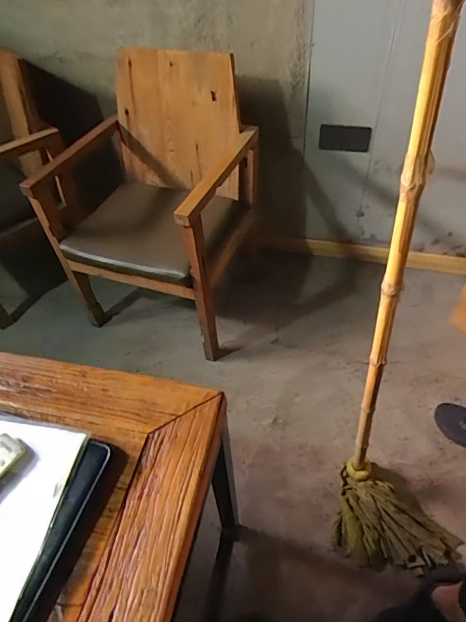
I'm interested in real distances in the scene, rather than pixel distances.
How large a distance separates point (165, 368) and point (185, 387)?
3.050 ft

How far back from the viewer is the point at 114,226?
4.847ft

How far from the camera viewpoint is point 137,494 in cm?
51.0

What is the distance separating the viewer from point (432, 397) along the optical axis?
1386 mm

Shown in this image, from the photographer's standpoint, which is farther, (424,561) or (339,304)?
(339,304)

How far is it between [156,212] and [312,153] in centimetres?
64.5

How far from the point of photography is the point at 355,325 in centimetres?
160.3

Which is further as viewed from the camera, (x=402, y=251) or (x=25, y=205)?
(x=25, y=205)

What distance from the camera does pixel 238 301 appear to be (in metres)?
2.018

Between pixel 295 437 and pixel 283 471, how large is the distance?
108 millimetres

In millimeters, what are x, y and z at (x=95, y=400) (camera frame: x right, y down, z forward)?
(-203, 133, 605)

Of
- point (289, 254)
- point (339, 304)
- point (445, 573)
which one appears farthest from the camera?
point (289, 254)

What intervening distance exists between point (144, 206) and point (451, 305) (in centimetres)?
124.4

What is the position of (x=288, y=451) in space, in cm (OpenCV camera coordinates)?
(17.1, 43.7, 127.2)

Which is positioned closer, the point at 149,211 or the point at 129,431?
the point at 129,431

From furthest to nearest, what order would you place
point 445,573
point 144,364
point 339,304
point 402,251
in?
point 339,304 > point 144,364 > point 445,573 > point 402,251

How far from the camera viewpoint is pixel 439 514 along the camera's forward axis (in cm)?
113.7

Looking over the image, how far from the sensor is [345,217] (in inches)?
68.88

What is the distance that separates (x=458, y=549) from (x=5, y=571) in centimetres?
109.2

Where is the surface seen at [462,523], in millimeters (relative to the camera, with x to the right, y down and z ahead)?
(633, 586, 1127)

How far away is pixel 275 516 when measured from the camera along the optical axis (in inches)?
45.65

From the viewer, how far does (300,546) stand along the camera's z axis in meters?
1.106

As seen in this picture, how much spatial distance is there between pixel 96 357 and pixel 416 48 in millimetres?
1485
